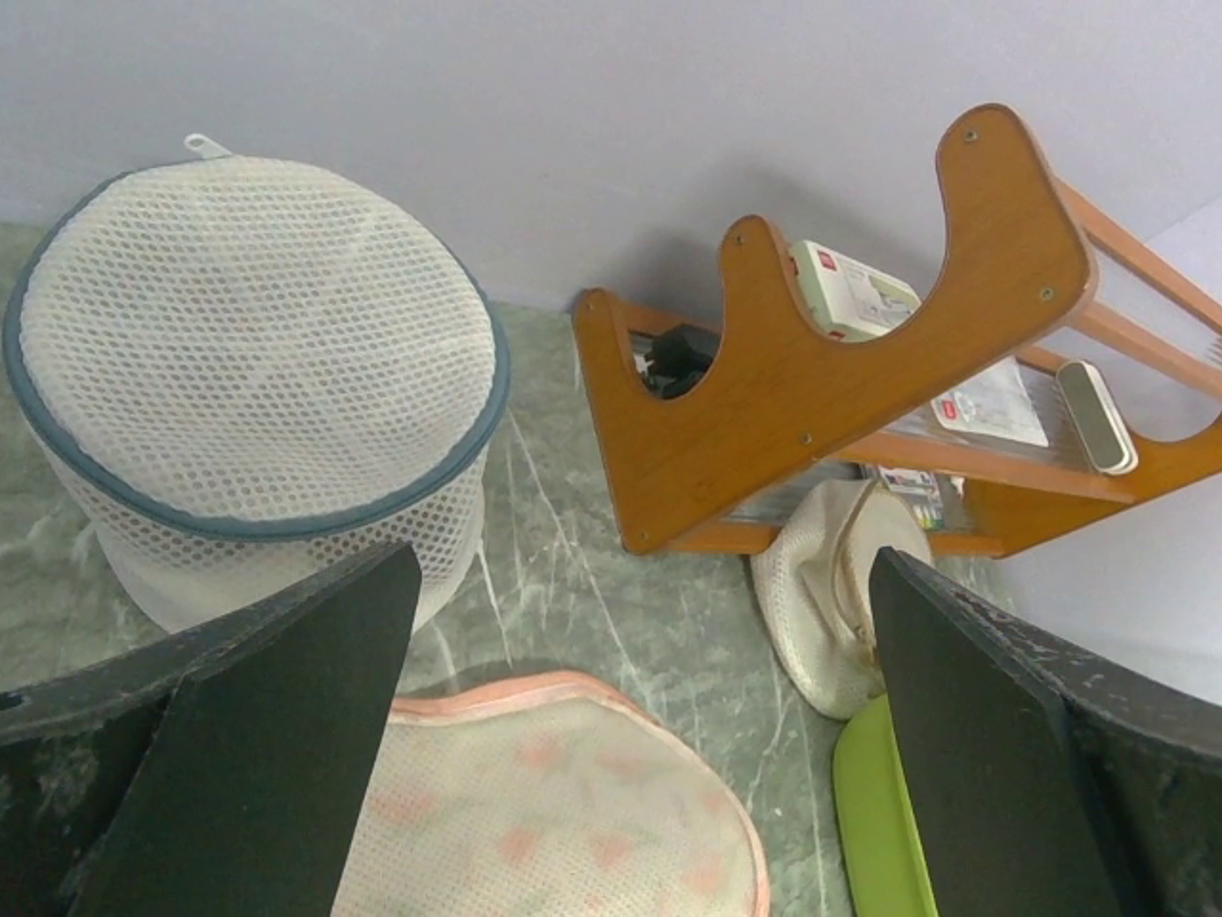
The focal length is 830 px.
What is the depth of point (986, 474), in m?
0.547
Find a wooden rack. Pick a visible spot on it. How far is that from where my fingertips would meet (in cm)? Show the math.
Where the fingertips would meet: at (639, 561), depth ≈ 14.9 cm
Wooden rack: at (797, 400), depth ≈ 42.6 cm
Forward = object depth - fingertip depth = 42.6 - 14.9 = 27.7 cm
Right of the fingertips ≈ 7.0 cm
Down from the fingertips ≈ -5.0 cm
Straight-line distance = sqrt(forward^2 + right^2 + down^2) = sqrt(27.7^2 + 7.0^2 + (-5.0)^2) = 29.0 cm
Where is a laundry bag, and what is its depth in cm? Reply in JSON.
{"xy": [256, 348], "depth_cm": 29.5}
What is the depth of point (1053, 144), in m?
0.609
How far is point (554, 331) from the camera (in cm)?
56.6
